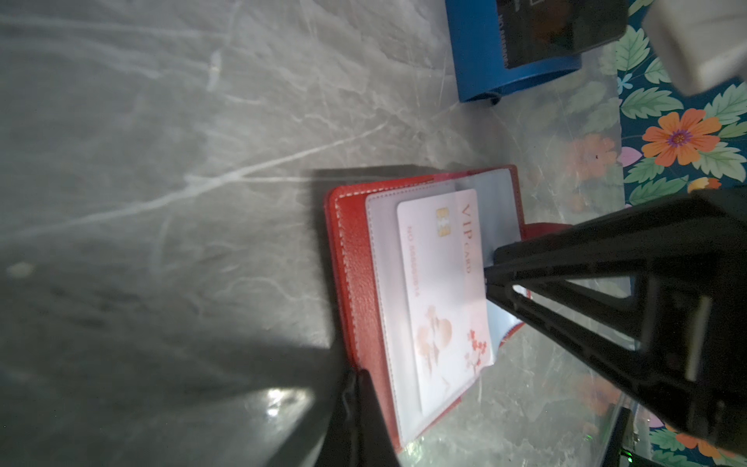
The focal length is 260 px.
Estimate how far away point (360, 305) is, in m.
0.092
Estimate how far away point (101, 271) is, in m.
0.058
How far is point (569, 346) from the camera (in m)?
0.110
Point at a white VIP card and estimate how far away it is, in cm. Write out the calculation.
Pixel: (439, 222)
Edge pixels: (435, 195), (459, 394)
Apparent size = √((459 − 435)² + (394 − 195)²) = 200 px
Physical size ≈ 9.0 cm
Depth = focal length × physical size ÷ apparent size = 260 × 9.0 ÷ 200 = 11.7 cm
